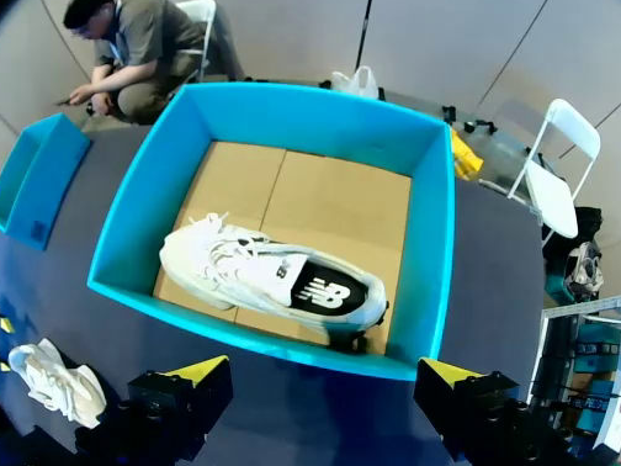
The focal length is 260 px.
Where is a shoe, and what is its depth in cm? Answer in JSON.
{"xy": [228, 265], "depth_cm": 26.0}
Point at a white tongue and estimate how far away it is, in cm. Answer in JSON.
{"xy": [272, 273], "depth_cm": 24.3}
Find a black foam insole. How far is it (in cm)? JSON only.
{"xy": [324, 291], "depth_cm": 30.6}
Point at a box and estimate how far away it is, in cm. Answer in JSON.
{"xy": [382, 136], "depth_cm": 32.2}
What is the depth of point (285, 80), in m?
1.315
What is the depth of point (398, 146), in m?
0.333
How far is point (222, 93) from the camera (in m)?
0.278
